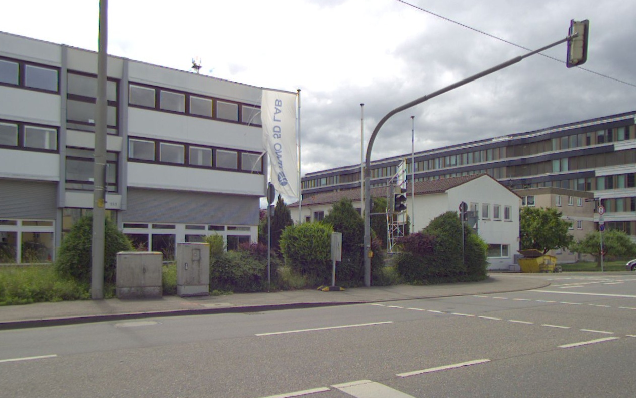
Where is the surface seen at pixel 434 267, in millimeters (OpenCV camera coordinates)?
(4349, 2513, 18985)

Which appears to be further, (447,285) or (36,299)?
(447,285)

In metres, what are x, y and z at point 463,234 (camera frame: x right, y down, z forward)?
(5.92, 1.40, 20.77)

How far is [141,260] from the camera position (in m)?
12.2

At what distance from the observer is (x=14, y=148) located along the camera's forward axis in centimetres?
2780

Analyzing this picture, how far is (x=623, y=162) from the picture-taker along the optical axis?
79.2 m

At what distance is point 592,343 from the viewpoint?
6983 mm

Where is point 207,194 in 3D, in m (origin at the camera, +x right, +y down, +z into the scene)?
(-8.30, -0.34, 36.57)

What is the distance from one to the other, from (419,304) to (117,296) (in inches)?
285

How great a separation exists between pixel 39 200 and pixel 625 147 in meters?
80.5

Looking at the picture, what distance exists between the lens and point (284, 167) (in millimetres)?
19228

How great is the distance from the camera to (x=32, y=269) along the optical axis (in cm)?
1185

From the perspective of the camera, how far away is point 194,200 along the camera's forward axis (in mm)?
35747

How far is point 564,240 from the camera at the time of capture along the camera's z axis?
55362 mm

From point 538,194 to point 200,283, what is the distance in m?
59.9

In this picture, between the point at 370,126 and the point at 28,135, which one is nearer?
the point at 370,126

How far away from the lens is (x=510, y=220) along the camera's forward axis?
161 feet

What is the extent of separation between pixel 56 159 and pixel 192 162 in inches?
357

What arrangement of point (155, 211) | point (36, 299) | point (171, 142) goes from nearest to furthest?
point (36, 299), point (155, 211), point (171, 142)

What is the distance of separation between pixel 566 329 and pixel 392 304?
15.0 feet

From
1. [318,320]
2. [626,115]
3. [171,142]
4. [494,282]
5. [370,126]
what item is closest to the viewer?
[318,320]

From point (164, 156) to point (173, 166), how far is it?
13.4 feet

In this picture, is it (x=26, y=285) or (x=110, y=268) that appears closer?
(x=26, y=285)
